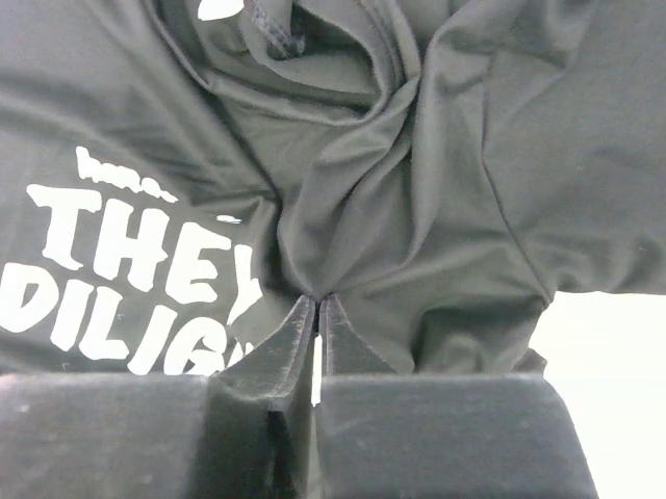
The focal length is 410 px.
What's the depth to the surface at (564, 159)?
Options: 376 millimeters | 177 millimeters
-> 177 millimeters
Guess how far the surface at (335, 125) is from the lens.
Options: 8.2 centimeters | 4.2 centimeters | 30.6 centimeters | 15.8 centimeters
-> 15.8 centimeters
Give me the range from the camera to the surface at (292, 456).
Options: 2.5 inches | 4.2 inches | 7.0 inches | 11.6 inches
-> 2.5 inches
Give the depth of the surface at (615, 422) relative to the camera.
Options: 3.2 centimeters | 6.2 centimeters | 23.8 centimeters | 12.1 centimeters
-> 23.8 centimeters
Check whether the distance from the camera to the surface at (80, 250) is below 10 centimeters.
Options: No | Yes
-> No
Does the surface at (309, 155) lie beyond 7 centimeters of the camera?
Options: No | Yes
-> Yes
